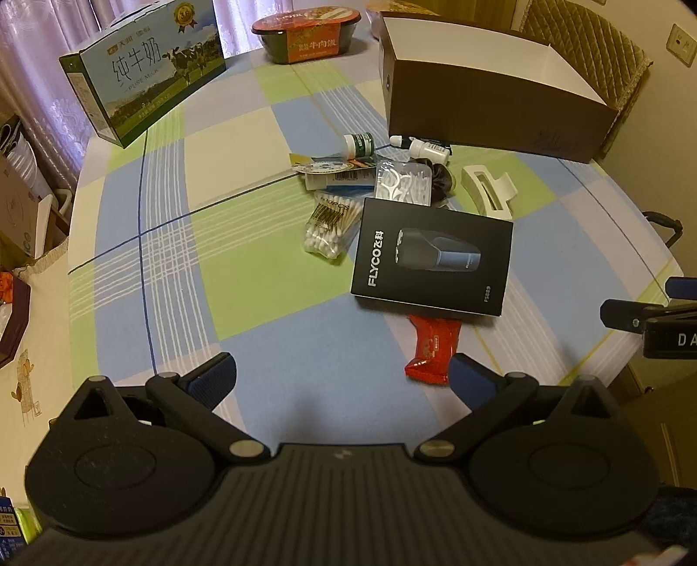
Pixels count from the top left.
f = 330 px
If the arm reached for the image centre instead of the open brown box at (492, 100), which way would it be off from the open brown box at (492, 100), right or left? Left
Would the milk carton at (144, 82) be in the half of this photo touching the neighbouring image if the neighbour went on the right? No
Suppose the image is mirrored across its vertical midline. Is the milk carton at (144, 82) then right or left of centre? Right
